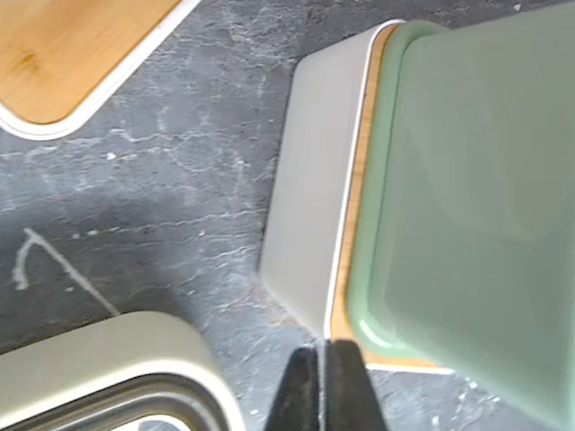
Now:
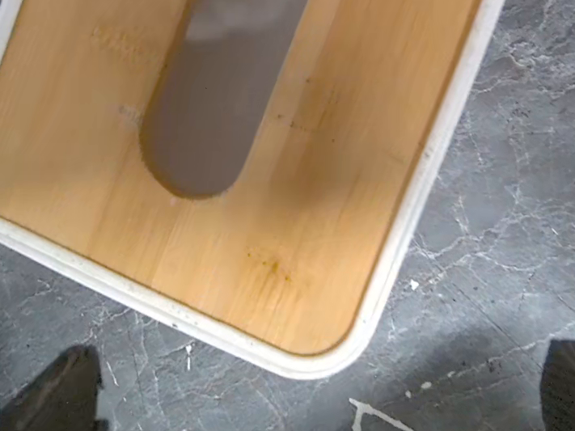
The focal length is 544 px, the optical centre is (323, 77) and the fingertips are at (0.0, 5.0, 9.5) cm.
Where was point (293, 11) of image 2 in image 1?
out of view
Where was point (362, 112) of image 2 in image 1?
out of view
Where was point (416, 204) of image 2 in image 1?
[141, 55]
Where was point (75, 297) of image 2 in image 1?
out of view
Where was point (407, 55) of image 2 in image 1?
out of view
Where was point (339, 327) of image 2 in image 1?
[59, 113]
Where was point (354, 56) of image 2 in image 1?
out of view
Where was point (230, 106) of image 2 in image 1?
out of view
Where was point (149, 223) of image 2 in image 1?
out of view
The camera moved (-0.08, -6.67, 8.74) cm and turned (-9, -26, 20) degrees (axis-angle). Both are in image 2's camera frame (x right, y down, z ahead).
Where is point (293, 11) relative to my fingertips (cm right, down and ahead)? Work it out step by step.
In image 1: out of view, so can't triangulate
Depth by eye ≈ 14.8 cm
Right of the camera = (x − centre x) × depth / focal length = (293 − 323) × 14.8 / 544 = -0.8 cm
Down from the camera = (y − centre y) × depth / focal length = (11 − 77) × 14.8 / 544 = -1.8 cm
From the fingertips = (right, down, depth) − fingertips = (-0.8, -1.8, 14.8) − (0.0, 5.0, 9.5) = (-0.8, -6.8, 5.3) cm
Would the fingertips close on that exact spot? no
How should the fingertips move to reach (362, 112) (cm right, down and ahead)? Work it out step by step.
In image 1: out of view, so can't triangulate
Depth by eye ≈ 14.2 cm
Right of the camera = (x − centre x) × depth / focal length = (362 − 323) × 14.2 / 544 = 1.0 cm
Down from the camera = (y − centre y) × depth / focal length = (112 − 77) × 14.2 / 544 = 0.9 cm
From the fingertips = (right, down, depth) − fingertips = (1.0, 0.9, 14.2) − (0.0, 5.0, 9.5) = (1.0, -4.1, 4.7) cm
Would the fingertips close on that exact spot? no
